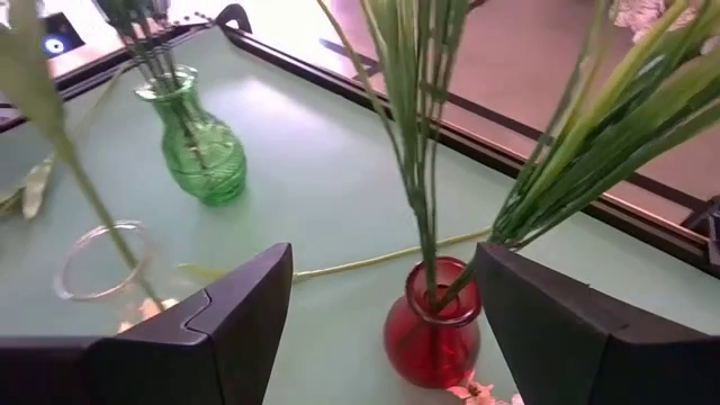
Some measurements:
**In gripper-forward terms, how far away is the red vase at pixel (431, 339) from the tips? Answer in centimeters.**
7.7 cm.

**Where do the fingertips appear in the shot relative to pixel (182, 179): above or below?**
Below.

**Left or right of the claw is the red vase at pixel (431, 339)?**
Right.

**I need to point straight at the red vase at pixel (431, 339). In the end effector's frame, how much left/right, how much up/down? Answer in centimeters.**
Right 3.2 cm, down 9.8 cm.

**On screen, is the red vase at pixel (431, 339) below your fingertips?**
Yes.

